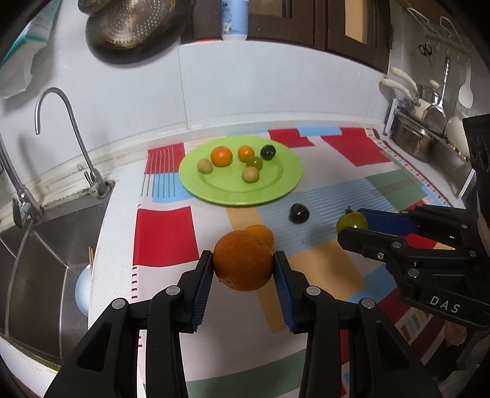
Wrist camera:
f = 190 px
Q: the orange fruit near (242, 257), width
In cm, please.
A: 3.6
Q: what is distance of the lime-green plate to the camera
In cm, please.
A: 29.5
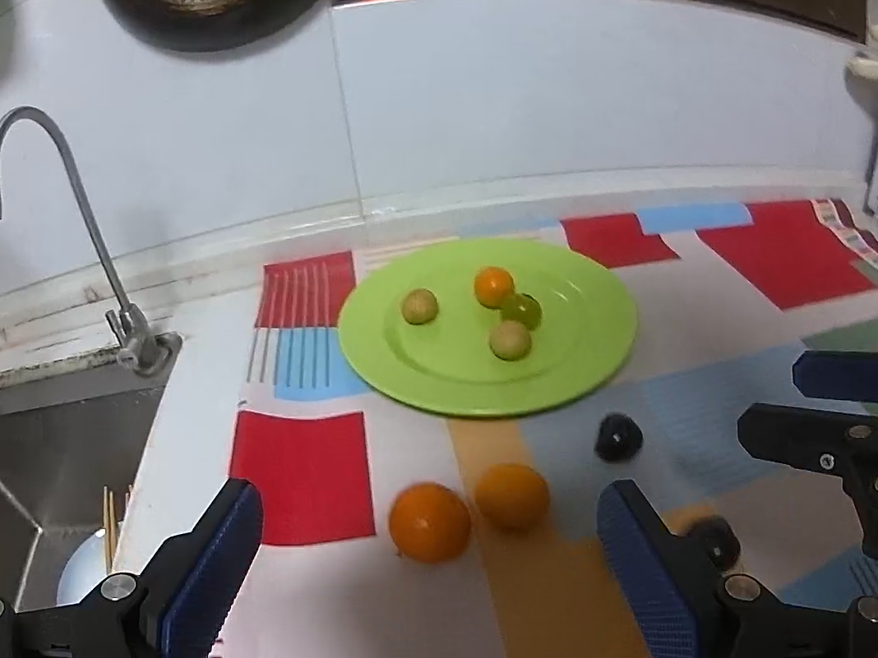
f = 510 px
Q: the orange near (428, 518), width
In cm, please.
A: 3.7
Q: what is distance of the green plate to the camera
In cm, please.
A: 33.7
